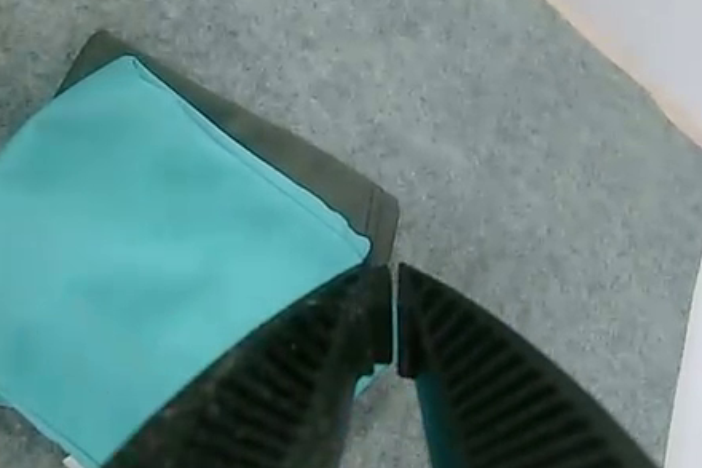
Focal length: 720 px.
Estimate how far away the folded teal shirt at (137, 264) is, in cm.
27.9
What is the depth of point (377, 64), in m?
0.41
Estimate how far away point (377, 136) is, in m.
0.41
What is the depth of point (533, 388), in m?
0.10
